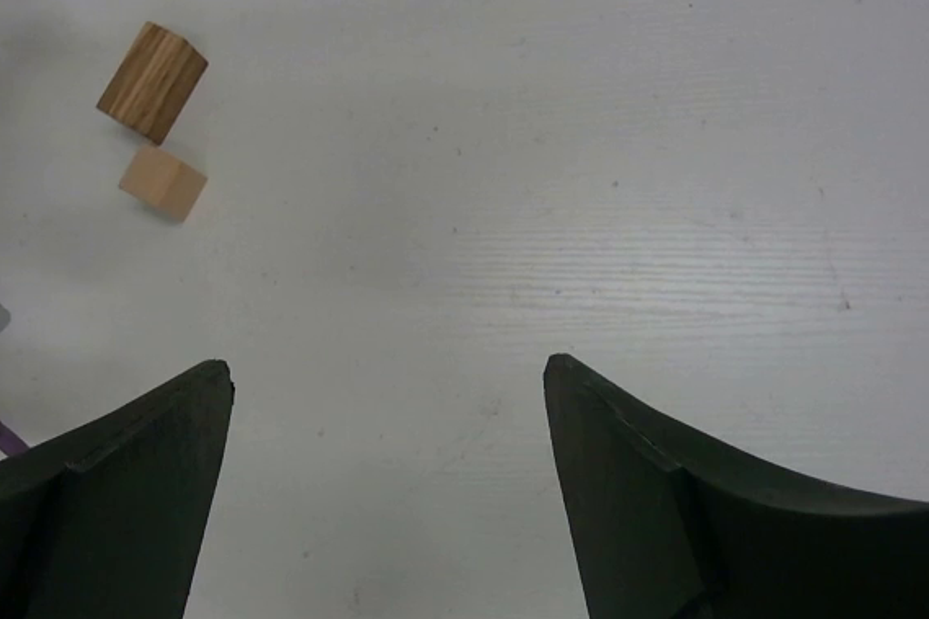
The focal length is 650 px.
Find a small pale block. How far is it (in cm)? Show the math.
Location: (157, 177)
Edges: (150, 204), (177, 157)
Size in pixels = √((177 - 150)² + (204 - 157)²) = 54 px
Actual size ≈ 3.0 cm
Depth = focal length × actual size / size in pixels = 650 × 3.0 / 54 = 36.1 cm
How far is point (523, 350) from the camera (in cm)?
33.4
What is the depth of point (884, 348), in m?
0.303
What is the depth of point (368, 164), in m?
0.365
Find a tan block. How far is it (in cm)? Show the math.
Location: (151, 87)
Edges: (127, 127), (180, 38)
Size in pixels = √((180 - 127)² + (127 - 38)²) = 104 px
Actual size ≈ 5.9 cm
Depth = focal length × actual size / size in pixels = 650 × 5.9 / 104 = 36.9 cm
